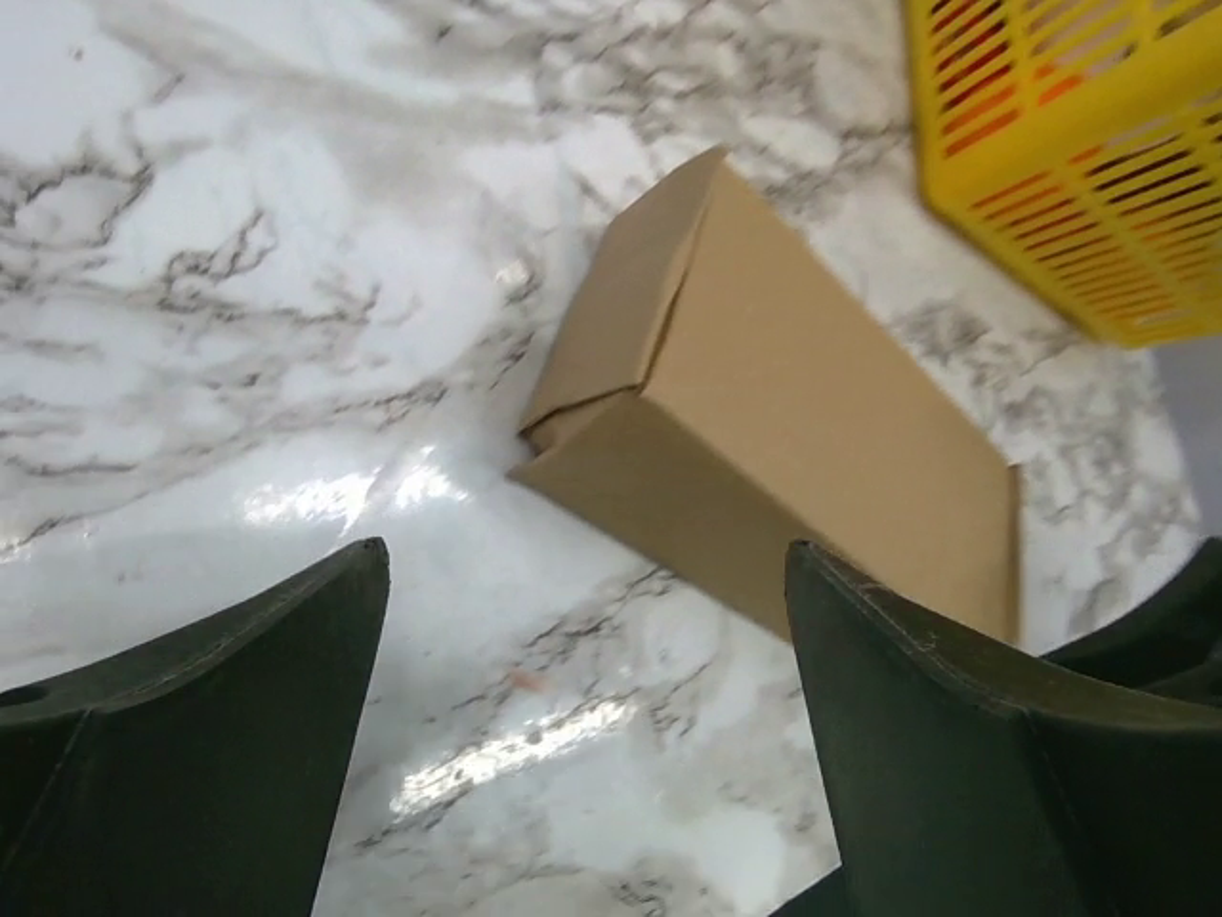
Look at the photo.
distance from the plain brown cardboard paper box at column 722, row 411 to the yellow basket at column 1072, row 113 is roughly 27.3 centimetres
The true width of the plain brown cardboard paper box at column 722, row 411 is 10.3 centimetres.
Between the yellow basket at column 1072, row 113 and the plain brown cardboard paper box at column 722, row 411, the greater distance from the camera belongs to the yellow basket.
